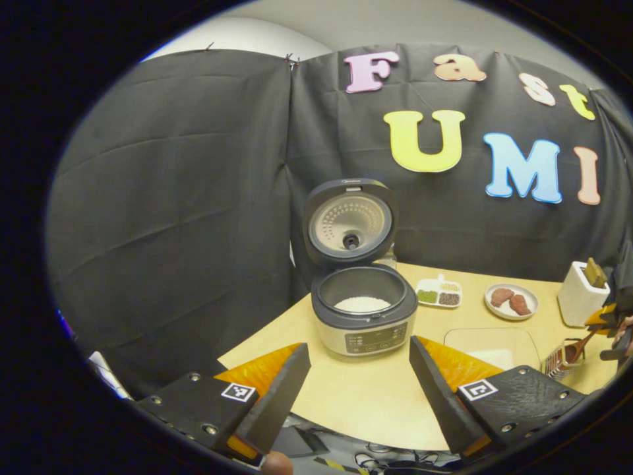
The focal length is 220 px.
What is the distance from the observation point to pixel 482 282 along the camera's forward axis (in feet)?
2.120

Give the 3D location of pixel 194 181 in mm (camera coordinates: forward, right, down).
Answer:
(775, -538, -269)

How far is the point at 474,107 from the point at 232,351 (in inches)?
52.59

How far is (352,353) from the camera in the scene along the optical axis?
401 mm

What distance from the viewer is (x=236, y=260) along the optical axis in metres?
0.942

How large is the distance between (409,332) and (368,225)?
32.6 centimetres

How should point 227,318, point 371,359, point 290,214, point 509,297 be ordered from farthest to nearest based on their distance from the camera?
point 290,214
point 227,318
point 509,297
point 371,359

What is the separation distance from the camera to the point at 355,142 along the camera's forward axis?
901 mm

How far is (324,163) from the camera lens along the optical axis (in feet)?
3.270

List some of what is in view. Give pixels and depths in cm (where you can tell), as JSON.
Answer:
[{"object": "rice cooker", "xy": [364, 315], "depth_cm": 39.5}, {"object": "white toaster", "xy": [578, 301]}]

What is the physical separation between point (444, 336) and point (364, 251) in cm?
36.6

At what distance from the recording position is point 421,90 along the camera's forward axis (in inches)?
25.07

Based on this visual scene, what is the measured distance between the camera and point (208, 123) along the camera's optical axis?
2.461 ft

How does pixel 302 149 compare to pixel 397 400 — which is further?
pixel 302 149

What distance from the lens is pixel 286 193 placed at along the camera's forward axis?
1.103m

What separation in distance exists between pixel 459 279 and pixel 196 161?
1.262m

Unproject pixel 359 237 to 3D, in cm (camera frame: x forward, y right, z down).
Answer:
(56.5, 11.5, -0.1)

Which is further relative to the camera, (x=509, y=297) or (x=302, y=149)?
(x=302, y=149)
